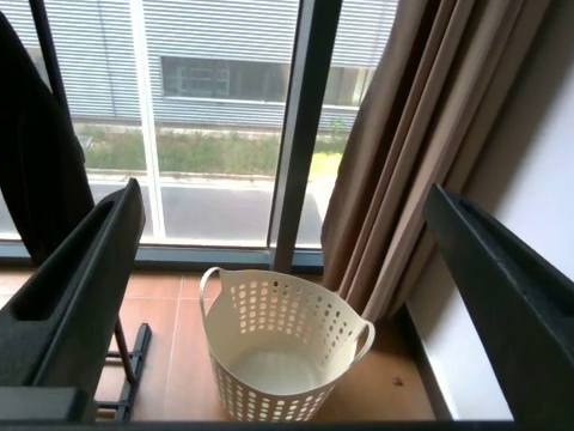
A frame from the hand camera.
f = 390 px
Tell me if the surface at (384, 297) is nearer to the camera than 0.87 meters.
No.

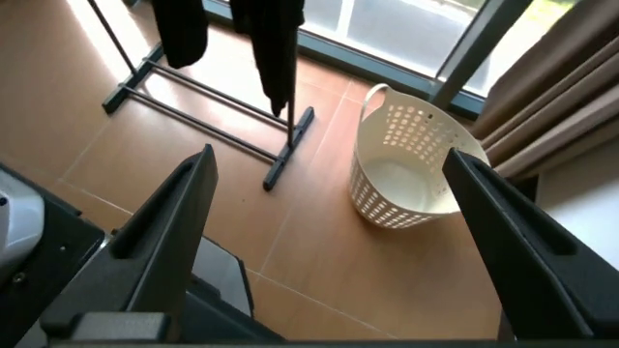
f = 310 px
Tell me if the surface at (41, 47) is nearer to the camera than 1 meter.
No.

